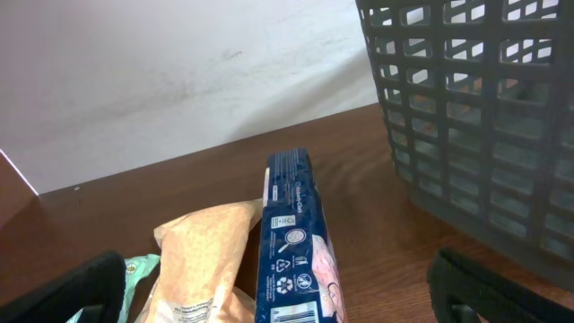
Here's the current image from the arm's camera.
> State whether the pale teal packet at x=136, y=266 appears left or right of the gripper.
left
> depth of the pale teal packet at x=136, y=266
~88 mm
